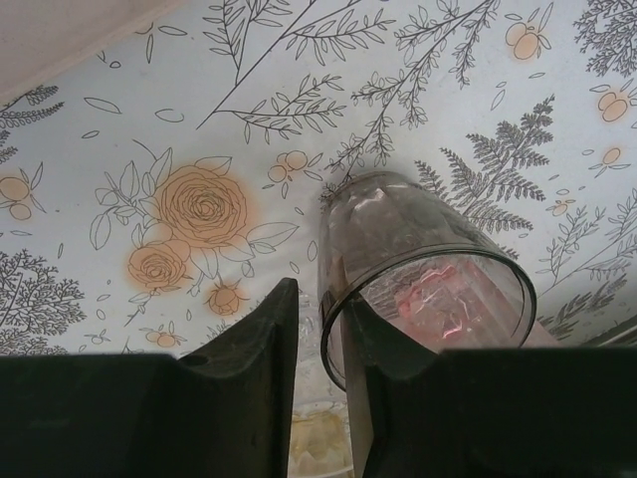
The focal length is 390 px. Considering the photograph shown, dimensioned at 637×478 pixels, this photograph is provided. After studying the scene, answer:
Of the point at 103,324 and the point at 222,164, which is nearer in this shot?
the point at 222,164

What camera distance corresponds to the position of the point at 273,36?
144mm

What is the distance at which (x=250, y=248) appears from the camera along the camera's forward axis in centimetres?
19.4

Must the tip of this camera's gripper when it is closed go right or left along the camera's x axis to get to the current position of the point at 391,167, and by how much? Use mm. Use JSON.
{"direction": "right", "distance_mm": 34}

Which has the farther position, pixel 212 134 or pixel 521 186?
pixel 521 186

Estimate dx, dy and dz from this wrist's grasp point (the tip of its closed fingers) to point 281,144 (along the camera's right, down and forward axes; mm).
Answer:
(-16, -59, 18)

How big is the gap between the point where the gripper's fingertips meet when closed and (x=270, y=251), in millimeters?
54

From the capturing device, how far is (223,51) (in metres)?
0.144

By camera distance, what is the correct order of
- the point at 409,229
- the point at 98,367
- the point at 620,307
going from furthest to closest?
the point at 620,307
the point at 409,229
the point at 98,367

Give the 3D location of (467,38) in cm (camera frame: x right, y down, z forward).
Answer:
(6.1, -8.0, 15.3)

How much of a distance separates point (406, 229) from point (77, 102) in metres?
0.132

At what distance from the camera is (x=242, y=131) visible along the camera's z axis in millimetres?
162

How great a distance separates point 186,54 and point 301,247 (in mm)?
99

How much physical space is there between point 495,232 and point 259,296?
0.145 m

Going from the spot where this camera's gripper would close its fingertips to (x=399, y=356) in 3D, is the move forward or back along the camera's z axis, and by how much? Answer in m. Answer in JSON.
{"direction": "back", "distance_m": 0.068}

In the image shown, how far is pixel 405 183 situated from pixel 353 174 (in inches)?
0.93

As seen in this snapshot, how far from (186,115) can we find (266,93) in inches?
1.30

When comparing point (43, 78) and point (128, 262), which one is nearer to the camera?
point (43, 78)

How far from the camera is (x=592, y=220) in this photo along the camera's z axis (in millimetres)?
214

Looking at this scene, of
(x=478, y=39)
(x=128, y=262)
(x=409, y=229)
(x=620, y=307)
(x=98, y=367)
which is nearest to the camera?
(x=98, y=367)

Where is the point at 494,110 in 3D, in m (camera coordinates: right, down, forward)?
(0.079, -0.057, 0.171)

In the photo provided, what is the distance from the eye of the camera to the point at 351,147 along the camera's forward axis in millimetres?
172

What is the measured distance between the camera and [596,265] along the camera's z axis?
9.21 inches

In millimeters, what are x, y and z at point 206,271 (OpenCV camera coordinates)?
(-55, 16, 199)

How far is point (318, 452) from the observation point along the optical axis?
0.819ft

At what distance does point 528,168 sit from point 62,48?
203 millimetres

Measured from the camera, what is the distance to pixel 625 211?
0.213 m
